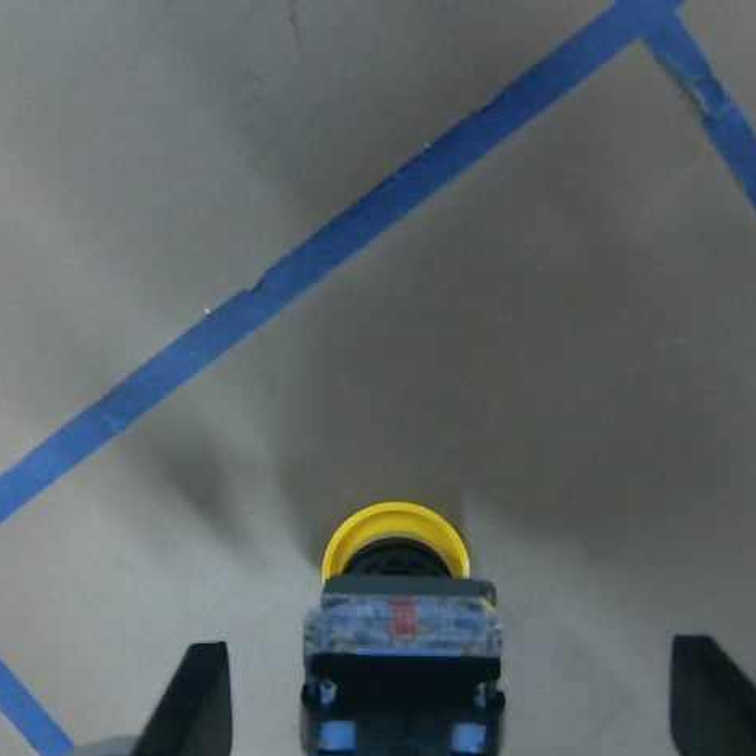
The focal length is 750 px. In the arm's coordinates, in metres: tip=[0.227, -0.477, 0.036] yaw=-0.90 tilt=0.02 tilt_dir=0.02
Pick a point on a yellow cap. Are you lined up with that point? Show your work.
Yellow cap: at (391, 518)
Where the gripper would land: (445, 656)
Error right in the image ≈ -0.011 m
Error up in the image ≈ 0.020 m
Image right, in the arm's axes = (cos(yaw), sin(yaw)) = (cos(-0.90), sin(-0.90)) = (0.622, -0.783)
Image up, in the arm's axes = (-sin(yaw), cos(yaw)) = (0.783, 0.622)
Move = error right · image right + error up · image up = -0.011 · (0.622, -0.783) + 0.020 · (0.783, 0.622) = (0.009, 0.021) m
New position = tip + move = (0.227, -0.477) + (0.009, 0.021) = (0.236, -0.456) m
Distance to move = √(0.009² + 0.021²) = 0.023 m
Lined up (within 0.02 m)? 0.023 ≥ 0.02, so no
